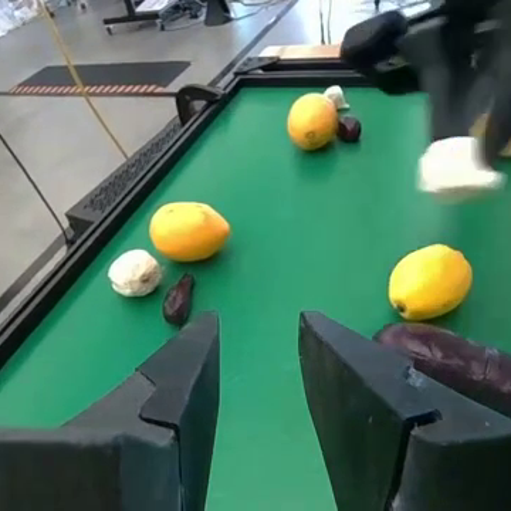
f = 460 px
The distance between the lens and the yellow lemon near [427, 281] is 13.0 inches.
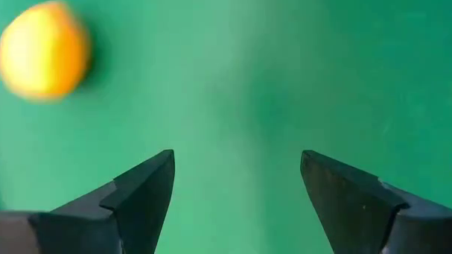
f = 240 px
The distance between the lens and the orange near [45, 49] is 7.4 inches.
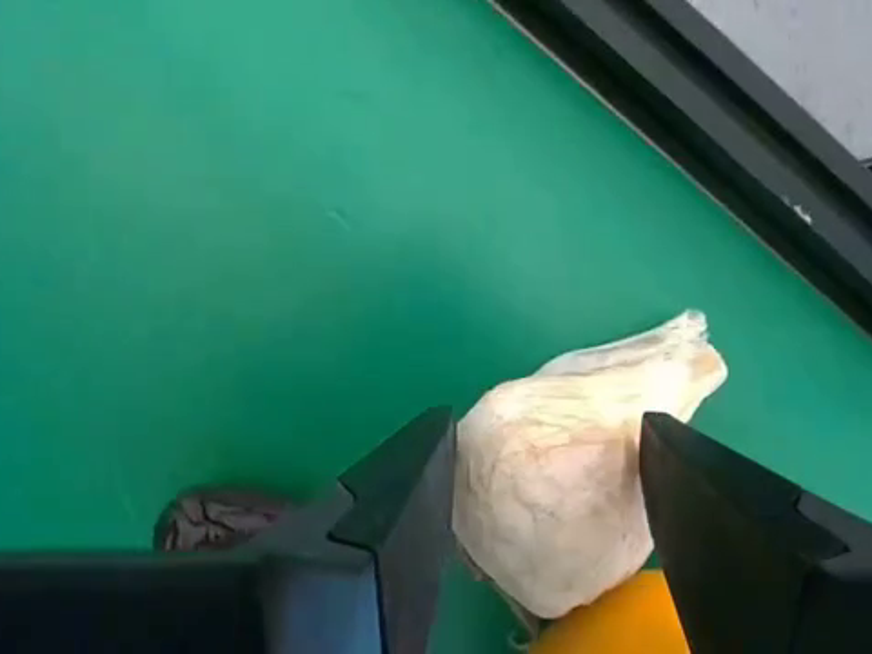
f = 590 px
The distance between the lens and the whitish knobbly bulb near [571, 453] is 4.4 inches.
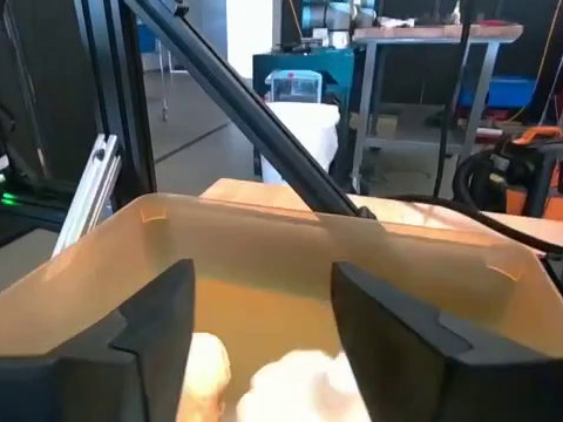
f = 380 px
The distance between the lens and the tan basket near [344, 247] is 10.0 inches.
